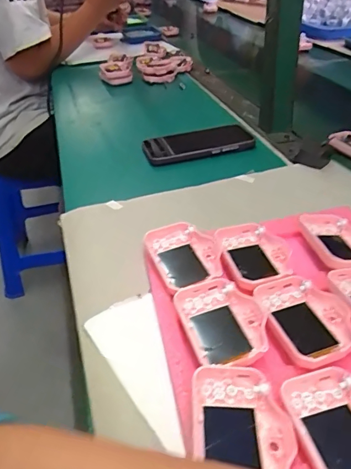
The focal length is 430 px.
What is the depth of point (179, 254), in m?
0.397
